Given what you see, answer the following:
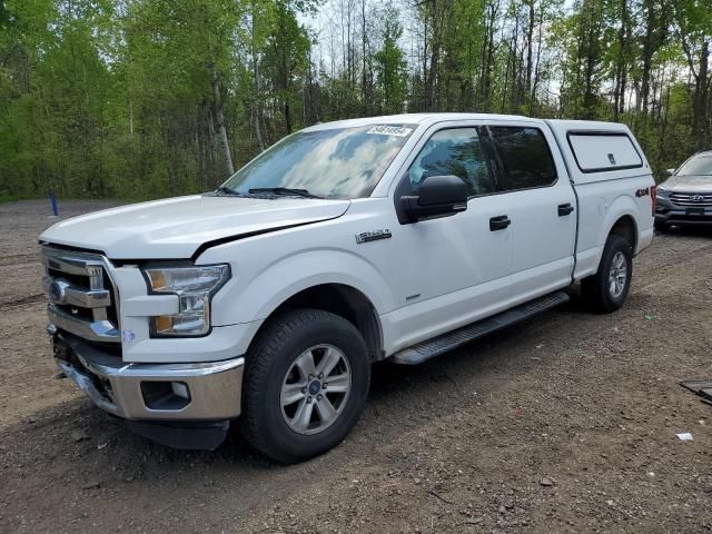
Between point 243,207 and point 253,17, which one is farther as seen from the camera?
point 253,17

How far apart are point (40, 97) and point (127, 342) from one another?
3141 centimetres

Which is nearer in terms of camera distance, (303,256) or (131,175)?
(303,256)

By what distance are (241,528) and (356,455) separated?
80 centimetres

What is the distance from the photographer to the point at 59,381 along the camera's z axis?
4.20 metres

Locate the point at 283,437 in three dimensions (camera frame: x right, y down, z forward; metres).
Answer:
(-0.38, 0.90, 2.86)

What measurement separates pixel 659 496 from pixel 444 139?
8.34 ft

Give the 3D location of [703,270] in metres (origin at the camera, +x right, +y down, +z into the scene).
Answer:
(4.88, 0.05, 7.61)

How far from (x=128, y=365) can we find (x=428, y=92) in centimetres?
2227

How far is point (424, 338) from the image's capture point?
3666 mm

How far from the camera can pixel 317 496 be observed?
8.93 feet

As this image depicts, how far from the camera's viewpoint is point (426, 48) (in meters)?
27.1

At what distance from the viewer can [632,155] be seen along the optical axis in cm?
602

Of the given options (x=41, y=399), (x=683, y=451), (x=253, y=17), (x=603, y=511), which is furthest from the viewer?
(x=253, y=17)

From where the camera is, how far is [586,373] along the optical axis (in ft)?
13.7

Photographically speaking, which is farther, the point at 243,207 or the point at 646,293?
the point at 646,293

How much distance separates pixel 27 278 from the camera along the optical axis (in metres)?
7.91

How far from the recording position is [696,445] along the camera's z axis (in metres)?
3.12

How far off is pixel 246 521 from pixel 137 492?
68 cm

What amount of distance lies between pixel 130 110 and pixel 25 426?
31128 millimetres

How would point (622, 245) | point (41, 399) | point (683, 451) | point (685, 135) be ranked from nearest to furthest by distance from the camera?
point (683, 451) < point (41, 399) < point (622, 245) < point (685, 135)

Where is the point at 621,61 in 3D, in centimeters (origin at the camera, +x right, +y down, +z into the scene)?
(1193, -923, 2439)

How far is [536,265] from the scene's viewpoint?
4531 mm
